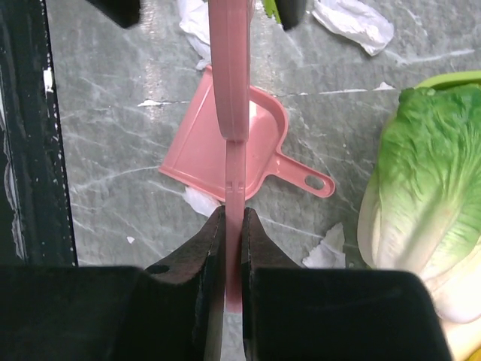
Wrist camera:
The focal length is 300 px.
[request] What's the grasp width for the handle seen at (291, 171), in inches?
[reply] Roughly 1.0 in.
